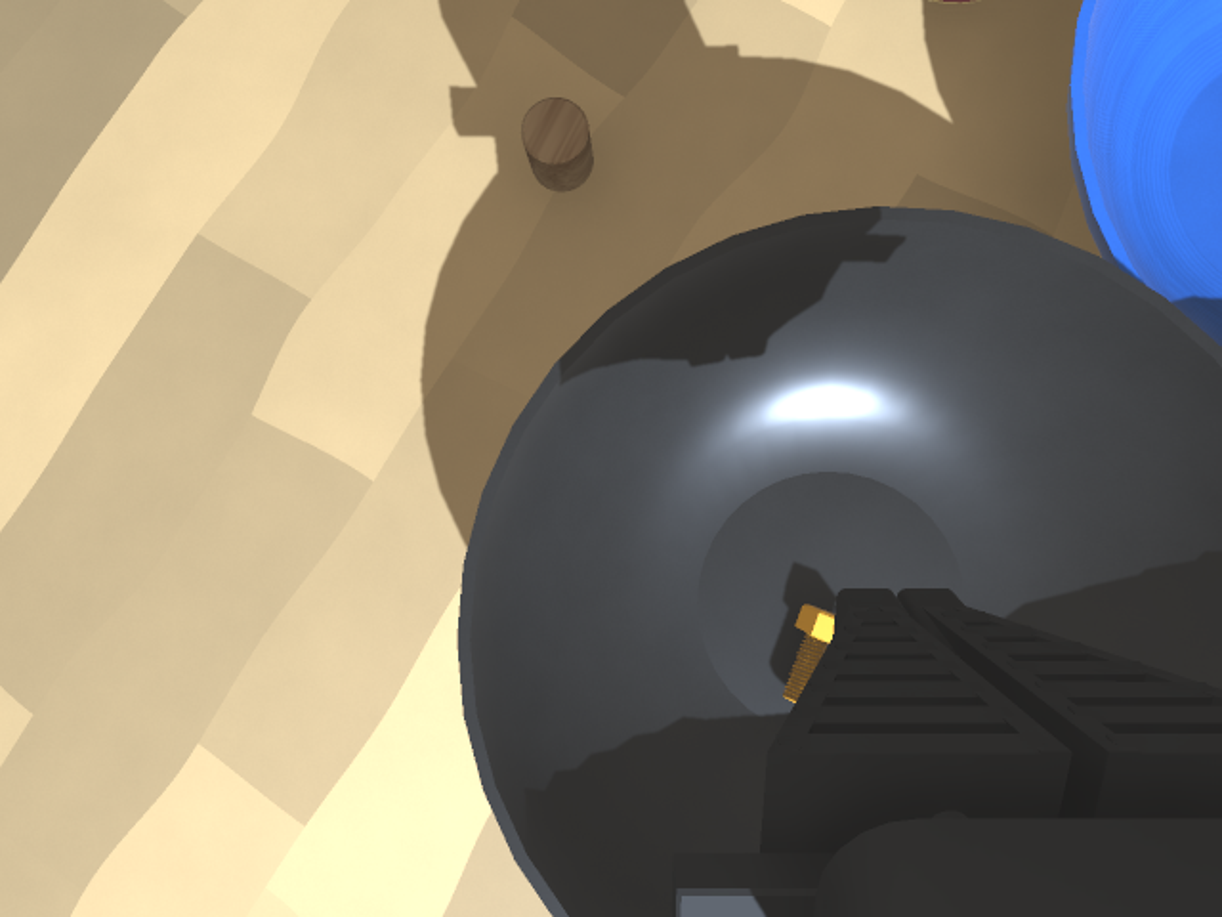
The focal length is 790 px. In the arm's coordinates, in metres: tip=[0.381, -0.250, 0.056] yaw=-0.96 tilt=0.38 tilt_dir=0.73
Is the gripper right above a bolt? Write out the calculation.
Bolt: pixel (810, 646)
Spot straight below the gripper: (803, 580)
Error right in the picture ≈ 0.000 m
Error up in the picture ≈ -0.018 m
Picture right, in the arm's axes = (cos(yaw), sin(yaw)) = (cos(-0.96), sin(-0.96)) = (0.574, -0.819)
Picture up, in the arm's axes = (-sin(yaw), cos(yaw)) = (0.819, 0.574)
Move = error right * picture right + error up * picture up = 0.000 * (0.574, -0.819) + (-0.018) * (0.819, 0.574) = (-0.015, -0.010) m
Goal = tip + move = (0.381, -0.250) + (-0.015, -0.010) = (0.366, -0.260) m
Distance to move = sqrt((-0.015)^2 + (-0.010)^2) = 0.018 m
Lined up (within 0.02 m)? 0.018 < 0.02, so yes
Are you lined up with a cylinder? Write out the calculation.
Cylinder: pixel (558, 144)
Spot straight below the gripper: (803, 580)
Error right in the picture ≈ -0.072 m
Error up in the picture ≈ 0.125 m
Picture right, in the arm's axes = (cos(yaw), sin(yaw)) = (cos(-0.96), sin(-0.96)) = (0.574, -0.819)
Picture up, in the arm's axes = (-sin(yaw), cos(yaw)) = (0.819, 0.574)
Move = error right * picture right + error up * picture up = -0.072 * (0.574, -0.819) + 0.125 * (0.819, 0.574) = (0.061, 0.131) m
Goal = tip + move = (0.381, -0.250) + (0.061, 0.131) = (0.442, -0.119) m
Distance to move = sqrt(0.061^2 + 0.131^2) = 0.145 m
Lined up (within 0.02 m)? 0.145 >= 0.02, so no
